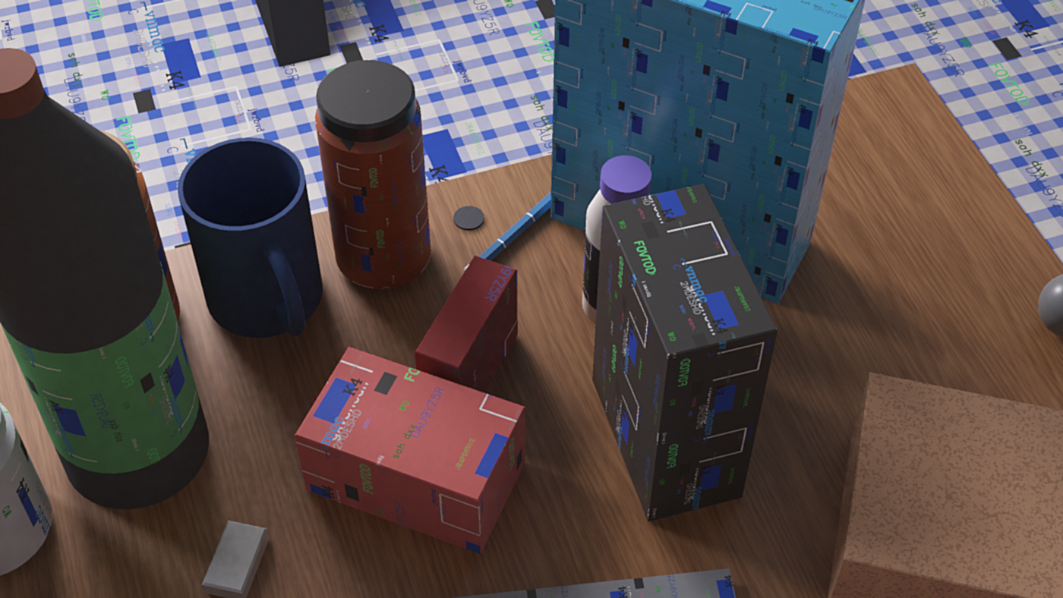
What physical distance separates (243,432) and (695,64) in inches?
13.90

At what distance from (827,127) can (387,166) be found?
26.5 cm

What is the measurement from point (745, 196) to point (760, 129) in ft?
0.19

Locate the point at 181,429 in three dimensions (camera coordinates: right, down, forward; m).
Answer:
(-0.202, 0.076, 0.887)

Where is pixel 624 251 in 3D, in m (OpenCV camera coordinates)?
(0.050, -0.025, 0.822)

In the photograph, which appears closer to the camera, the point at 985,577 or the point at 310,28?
the point at 985,577

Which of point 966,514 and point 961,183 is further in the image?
point 961,183

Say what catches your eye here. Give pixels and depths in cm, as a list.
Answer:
- box [679,350]: 78.1 cm
- block [235,560]: 87.7 cm

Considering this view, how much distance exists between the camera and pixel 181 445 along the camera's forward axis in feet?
2.94

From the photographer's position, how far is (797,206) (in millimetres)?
935

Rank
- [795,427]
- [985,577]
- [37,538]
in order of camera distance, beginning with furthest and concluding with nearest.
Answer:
1. [795,427]
2. [37,538]
3. [985,577]

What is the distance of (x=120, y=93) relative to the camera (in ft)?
7.87

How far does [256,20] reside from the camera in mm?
2508

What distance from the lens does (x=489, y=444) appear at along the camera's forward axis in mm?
870

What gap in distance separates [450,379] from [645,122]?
0.653 feet

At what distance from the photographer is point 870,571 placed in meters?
0.82

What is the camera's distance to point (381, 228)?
964 millimetres

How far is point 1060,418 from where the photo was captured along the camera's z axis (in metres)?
0.88
